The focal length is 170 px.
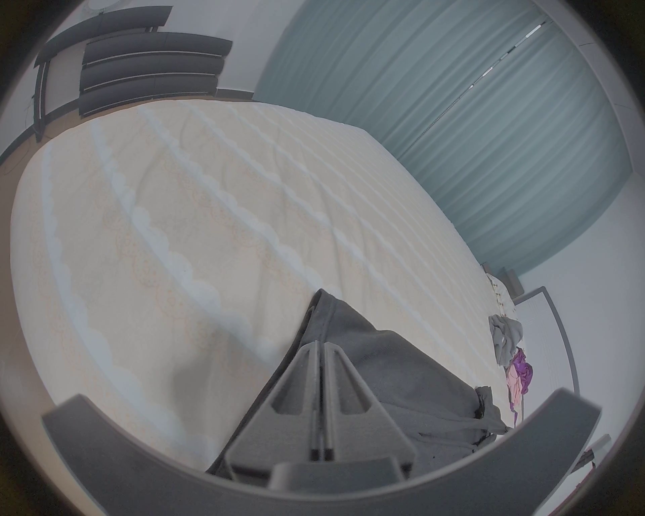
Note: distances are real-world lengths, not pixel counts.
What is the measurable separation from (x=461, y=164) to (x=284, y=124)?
1470mm

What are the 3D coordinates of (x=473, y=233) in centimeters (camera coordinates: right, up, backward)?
(141.3, 22.6, -129.1)

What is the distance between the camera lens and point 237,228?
0.145 meters

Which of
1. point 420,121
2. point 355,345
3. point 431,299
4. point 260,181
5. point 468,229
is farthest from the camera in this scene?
point 468,229

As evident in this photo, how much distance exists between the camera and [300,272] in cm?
16.0

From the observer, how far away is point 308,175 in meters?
0.260

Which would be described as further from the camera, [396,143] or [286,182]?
[396,143]

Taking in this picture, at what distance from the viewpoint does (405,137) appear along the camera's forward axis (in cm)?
115.8

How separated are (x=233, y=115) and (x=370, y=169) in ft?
1.296

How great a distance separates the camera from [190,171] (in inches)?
5.66

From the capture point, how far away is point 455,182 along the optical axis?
3.773 ft

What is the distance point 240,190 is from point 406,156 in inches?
60.49

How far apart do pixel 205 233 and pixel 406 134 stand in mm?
1614

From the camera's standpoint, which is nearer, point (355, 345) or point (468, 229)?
point (355, 345)

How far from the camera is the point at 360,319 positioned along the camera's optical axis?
156mm

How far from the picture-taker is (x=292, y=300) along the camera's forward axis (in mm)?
142

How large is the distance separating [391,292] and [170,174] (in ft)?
0.963

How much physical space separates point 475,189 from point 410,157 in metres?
0.620

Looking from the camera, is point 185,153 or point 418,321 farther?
point 418,321

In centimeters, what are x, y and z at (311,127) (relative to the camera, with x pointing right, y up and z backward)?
(-2.9, 36.5, -41.8)

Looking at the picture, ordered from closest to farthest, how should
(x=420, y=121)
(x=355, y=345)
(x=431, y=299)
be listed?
(x=355, y=345)
(x=431, y=299)
(x=420, y=121)

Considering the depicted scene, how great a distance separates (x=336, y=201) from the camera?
266mm

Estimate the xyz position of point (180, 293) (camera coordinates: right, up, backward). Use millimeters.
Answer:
(-95, -24, -96)
